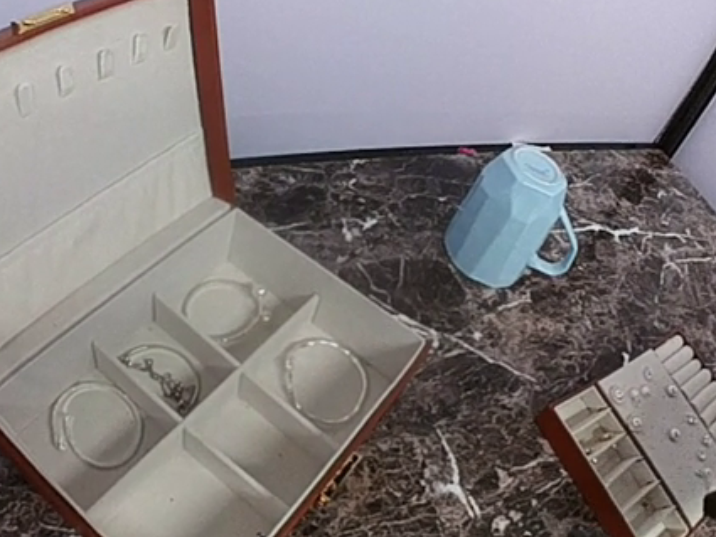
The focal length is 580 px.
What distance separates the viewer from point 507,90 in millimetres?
650

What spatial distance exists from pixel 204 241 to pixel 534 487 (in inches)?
11.76

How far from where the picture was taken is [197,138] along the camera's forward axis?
0.373 metres

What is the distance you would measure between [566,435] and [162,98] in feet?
1.210

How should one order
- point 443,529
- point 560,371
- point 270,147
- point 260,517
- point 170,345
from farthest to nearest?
point 270,147 → point 560,371 → point 170,345 → point 443,529 → point 260,517

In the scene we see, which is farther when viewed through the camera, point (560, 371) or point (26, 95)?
point (560, 371)

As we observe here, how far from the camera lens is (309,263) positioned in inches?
15.48

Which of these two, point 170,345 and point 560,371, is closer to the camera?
point 170,345

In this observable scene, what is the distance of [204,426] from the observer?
0.352 meters

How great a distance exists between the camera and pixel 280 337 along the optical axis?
1.269 feet

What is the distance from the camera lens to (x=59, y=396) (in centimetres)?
33.0

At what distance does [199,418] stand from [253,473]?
0.161ft

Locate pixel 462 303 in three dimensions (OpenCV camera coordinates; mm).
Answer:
(90, 30, 493)

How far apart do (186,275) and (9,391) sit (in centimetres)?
15.3

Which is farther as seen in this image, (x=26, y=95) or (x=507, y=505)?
(x=507, y=505)

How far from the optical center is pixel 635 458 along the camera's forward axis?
1.330ft

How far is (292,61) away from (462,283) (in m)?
0.252

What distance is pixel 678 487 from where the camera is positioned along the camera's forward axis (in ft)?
1.300

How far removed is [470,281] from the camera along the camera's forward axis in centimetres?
51.4

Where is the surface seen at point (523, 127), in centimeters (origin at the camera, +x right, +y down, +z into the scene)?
(21.4, -18.1, 71.3)

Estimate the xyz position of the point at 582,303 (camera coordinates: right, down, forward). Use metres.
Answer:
(0.219, 0.034, 0.537)

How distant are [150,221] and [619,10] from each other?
0.595m

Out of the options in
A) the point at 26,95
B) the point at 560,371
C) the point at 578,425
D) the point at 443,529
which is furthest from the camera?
the point at 560,371
